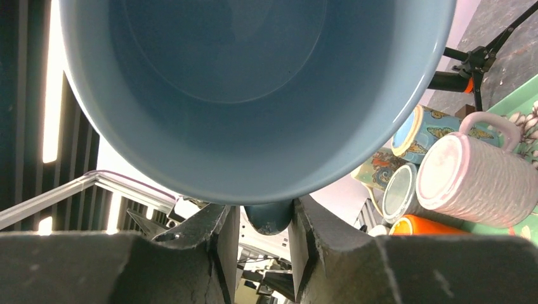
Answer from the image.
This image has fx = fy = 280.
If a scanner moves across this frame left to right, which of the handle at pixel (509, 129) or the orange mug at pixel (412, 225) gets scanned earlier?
the orange mug

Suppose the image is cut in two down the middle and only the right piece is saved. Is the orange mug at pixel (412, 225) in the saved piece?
yes

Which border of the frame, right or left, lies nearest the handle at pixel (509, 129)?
right

